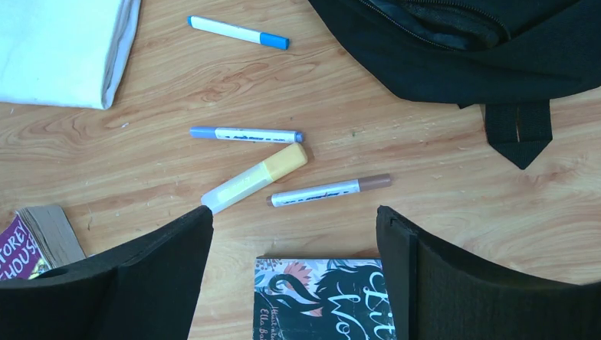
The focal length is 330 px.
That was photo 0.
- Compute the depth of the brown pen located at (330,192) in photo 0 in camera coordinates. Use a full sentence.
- The brown pen located at (330,192) in photo 0 sits 0.318 meters from the camera.
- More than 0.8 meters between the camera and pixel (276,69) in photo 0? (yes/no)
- no
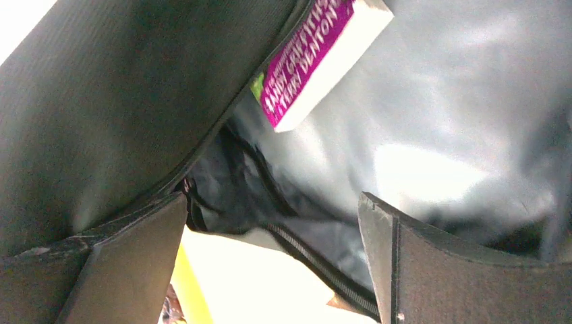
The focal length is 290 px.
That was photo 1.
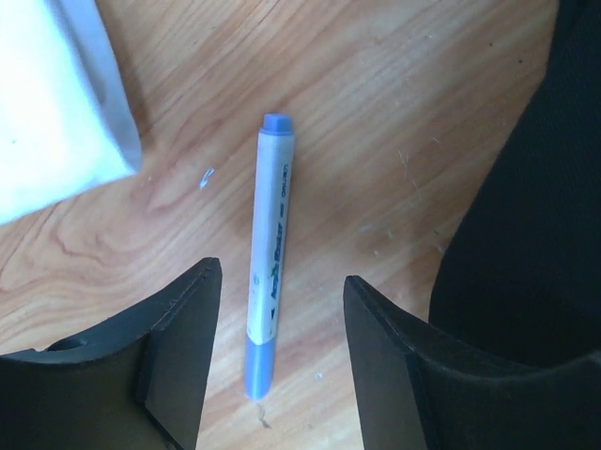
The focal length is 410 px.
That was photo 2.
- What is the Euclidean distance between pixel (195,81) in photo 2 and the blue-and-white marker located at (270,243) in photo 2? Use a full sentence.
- A straight line from pixel (195,81) in photo 2 to the blue-and-white marker located at (270,243) in photo 2 would be 0.066 meters long.
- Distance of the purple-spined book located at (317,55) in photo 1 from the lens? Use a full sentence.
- The purple-spined book located at (317,55) in photo 1 has a depth from the camera of 0.201 meters.
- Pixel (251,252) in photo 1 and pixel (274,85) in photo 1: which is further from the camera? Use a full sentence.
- Of pixel (251,252) in photo 1 and pixel (274,85) in photo 1, the more distant from the viewpoint is pixel (251,252) in photo 1.
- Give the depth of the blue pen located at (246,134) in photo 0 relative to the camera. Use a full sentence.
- The distance between the camera and the blue pen located at (246,134) in photo 0 comes out to 0.342 meters.
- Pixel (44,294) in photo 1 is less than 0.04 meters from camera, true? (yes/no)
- no
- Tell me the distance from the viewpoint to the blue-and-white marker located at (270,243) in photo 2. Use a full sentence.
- The image puts the blue-and-white marker located at (270,243) in photo 2 at a depth of 0.157 meters.
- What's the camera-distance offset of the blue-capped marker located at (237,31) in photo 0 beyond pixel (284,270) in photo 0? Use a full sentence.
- The camera's distance to the blue-capped marker located at (237,31) in photo 0 is greater than its distance to pixel (284,270) in photo 0 by 0.060 meters.
